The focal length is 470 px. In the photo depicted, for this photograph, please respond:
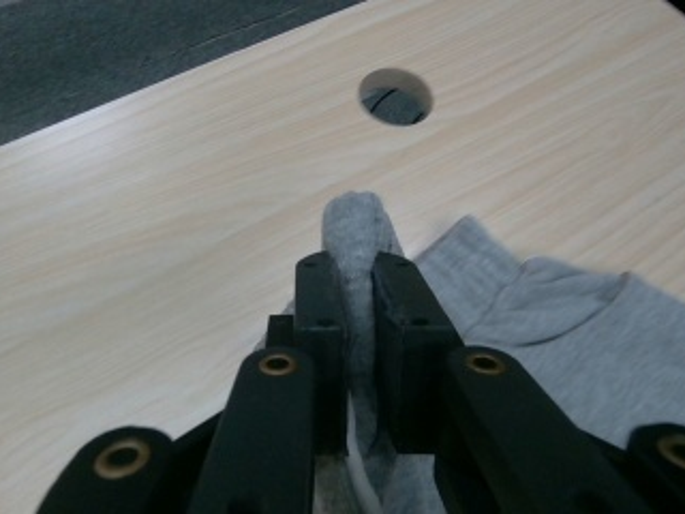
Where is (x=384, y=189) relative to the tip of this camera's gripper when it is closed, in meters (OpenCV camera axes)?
(0.022, -0.048, 0.167)

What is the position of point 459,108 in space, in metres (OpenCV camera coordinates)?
(0.077, -0.099, 0.315)

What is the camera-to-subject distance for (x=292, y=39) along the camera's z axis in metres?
0.323

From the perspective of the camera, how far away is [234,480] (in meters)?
0.048

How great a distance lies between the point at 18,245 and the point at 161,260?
0.076 meters

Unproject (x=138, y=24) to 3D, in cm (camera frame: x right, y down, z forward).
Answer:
(-55.0, -62.5, 121.1)

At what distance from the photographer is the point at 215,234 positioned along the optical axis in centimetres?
25.4

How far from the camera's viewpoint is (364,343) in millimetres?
90

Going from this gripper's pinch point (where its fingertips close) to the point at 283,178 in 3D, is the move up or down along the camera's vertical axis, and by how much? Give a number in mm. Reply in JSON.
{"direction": "up", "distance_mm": 54}

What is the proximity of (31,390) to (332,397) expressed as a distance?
0.199 m

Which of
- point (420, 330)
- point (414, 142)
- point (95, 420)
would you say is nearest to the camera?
point (420, 330)

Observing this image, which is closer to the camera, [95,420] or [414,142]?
[95,420]

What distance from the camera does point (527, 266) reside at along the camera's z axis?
269 millimetres

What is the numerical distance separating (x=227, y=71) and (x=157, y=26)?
1124 millimetres

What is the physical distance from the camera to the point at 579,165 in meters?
0.308

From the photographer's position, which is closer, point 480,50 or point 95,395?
point 95,395

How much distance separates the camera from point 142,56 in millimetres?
1168

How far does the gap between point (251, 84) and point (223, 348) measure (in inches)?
6.86

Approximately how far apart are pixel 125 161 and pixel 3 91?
112.0 cm

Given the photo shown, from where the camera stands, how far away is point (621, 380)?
24.4 cm

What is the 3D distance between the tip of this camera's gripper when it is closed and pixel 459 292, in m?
0.156

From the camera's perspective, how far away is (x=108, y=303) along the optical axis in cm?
23.0

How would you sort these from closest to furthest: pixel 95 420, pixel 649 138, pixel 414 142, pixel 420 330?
pixel 420 330 < pixel 95 420 < pixel 414 142 < pixel 649 138

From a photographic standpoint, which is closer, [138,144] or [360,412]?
[360,412]

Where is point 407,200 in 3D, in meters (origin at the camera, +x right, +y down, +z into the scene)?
(0.038, -0.034, 0.280)

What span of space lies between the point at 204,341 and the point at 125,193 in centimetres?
9.9

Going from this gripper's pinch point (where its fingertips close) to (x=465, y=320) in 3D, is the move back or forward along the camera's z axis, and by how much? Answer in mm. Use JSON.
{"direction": "forward", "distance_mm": 137}
